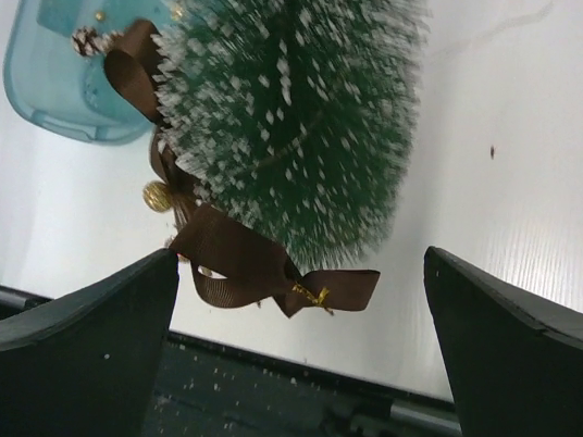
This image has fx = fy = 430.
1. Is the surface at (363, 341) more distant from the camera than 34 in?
No
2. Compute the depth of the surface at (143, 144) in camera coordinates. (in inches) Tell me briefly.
20.9 in or so.
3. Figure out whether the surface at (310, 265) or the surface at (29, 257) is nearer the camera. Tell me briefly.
It's the surface at (310, 265).
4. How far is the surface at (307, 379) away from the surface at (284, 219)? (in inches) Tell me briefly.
It's about 12.8 in.
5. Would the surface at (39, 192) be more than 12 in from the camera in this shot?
Yes
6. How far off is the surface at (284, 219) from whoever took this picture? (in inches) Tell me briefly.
It's about 6.2 in away.
